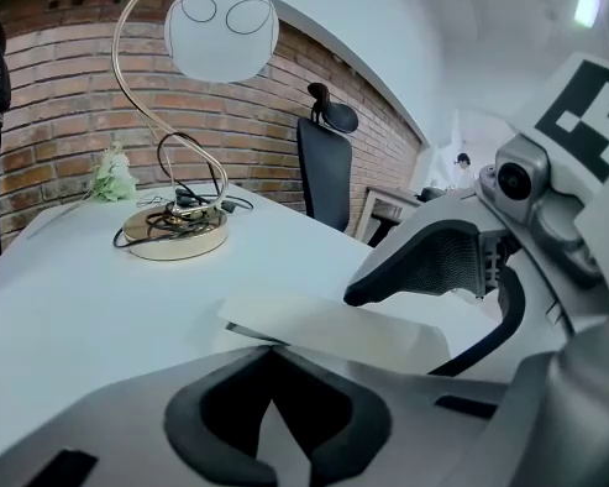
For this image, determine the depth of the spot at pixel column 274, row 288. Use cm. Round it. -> 19 centimetres
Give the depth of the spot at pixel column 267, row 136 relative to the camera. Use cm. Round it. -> 74 centimetres
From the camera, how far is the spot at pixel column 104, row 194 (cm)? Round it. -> 29 centimetres
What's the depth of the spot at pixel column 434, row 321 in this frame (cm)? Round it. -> 19 centimetres
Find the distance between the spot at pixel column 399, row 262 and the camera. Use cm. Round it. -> 12 centimetres
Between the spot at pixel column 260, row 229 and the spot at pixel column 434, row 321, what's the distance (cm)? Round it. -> 29 centimetres
